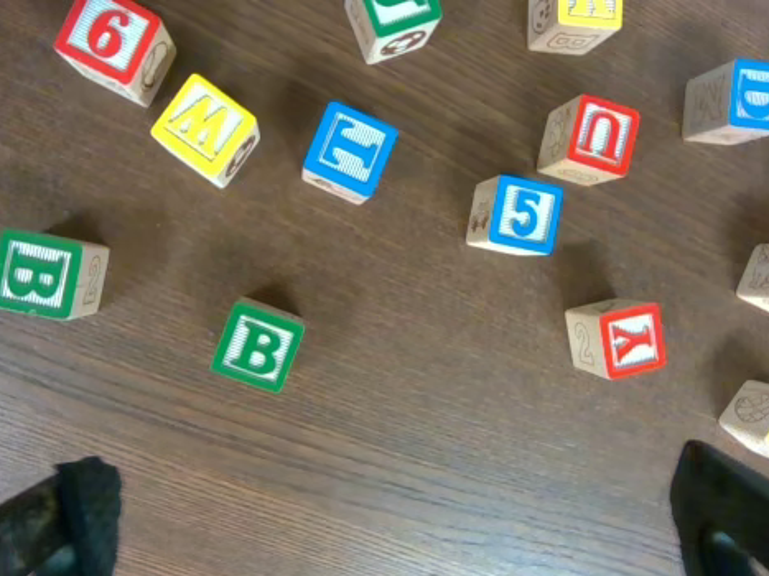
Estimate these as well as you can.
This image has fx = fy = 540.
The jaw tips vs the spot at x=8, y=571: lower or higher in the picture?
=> higher
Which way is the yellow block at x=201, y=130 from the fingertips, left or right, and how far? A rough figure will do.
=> 3 inches to the left
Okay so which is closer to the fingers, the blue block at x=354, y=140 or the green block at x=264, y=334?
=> the green block
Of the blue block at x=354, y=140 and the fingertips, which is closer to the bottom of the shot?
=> the fingertips
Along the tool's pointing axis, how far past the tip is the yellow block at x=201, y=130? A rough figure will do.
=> ~6 inches
